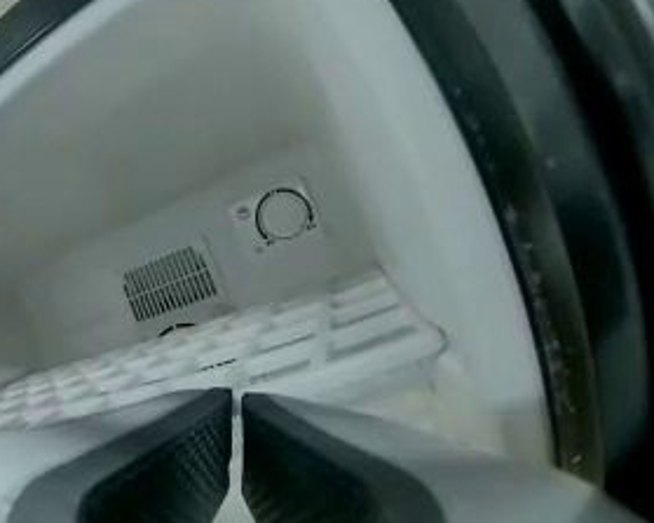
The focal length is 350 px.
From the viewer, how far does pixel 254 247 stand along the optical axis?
282 mm

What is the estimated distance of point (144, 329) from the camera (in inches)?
11.81

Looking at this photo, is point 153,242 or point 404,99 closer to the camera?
point 404,99

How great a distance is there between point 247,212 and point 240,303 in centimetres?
7.7

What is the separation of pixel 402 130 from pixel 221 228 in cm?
23.3

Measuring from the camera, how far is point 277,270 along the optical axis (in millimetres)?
285

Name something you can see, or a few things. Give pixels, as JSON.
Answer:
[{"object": "shelf", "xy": [207, 362]}]

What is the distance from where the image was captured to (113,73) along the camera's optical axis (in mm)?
85

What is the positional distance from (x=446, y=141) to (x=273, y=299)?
0.774 feet

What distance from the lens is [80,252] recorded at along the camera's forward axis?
0.939 ft

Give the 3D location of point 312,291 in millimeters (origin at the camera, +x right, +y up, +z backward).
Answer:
(-11, -24, -286)

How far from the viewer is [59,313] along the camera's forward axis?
300mm

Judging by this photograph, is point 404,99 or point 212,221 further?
point 212,221

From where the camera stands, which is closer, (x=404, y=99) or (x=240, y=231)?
(x=404, y=99)

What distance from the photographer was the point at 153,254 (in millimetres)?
288

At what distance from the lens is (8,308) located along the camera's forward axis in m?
0.272

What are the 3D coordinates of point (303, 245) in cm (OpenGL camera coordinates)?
(-1.8, 1.3, -27.9)

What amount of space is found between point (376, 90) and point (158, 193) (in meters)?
0.212
